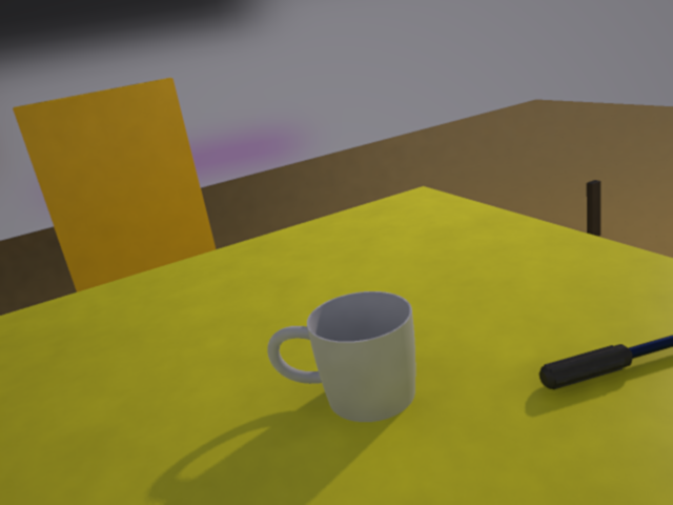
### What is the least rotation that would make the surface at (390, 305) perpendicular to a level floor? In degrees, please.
1°

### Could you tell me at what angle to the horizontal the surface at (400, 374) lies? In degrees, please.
85°

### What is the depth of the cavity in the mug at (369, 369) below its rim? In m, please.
0.07 meters

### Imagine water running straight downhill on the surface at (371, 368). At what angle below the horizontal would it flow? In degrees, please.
87°

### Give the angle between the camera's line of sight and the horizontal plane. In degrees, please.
21°

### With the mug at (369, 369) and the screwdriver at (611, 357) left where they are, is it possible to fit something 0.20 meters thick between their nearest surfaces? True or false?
False

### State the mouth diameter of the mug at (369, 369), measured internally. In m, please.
0.08 meters

